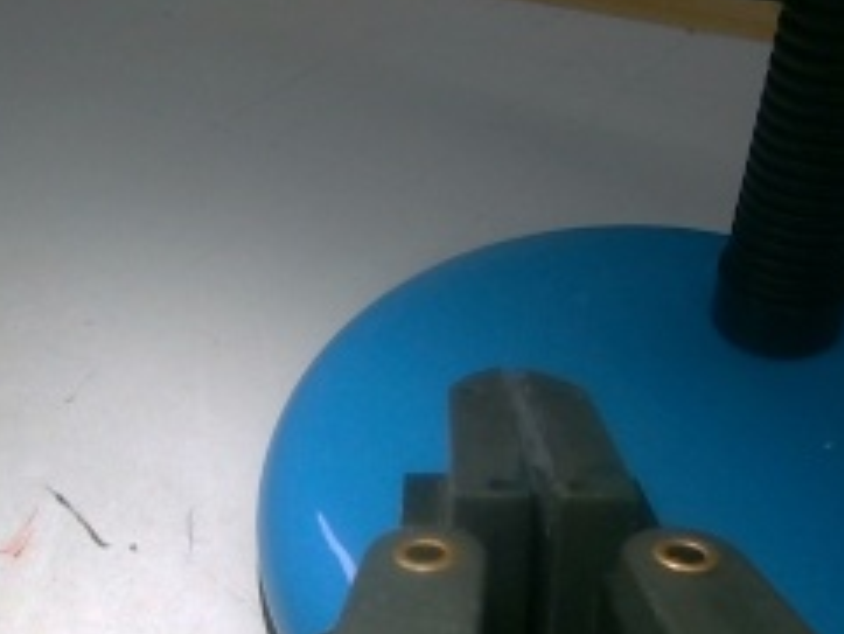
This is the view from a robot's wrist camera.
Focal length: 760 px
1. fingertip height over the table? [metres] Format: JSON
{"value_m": 0.040}
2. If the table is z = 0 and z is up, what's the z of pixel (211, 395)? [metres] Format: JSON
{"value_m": 0.000}
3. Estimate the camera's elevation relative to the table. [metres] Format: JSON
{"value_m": 0.127}
